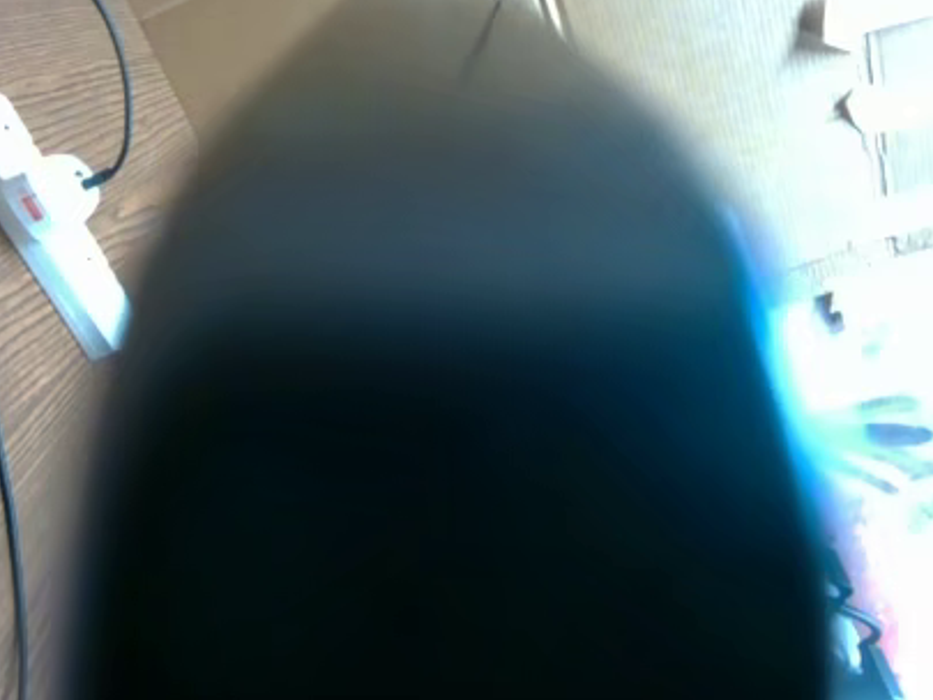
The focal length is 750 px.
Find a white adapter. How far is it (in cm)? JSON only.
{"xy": [28, 183], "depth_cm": 50.6}
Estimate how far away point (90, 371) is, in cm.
57.7
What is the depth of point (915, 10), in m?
0.804
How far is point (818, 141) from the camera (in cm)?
87.5
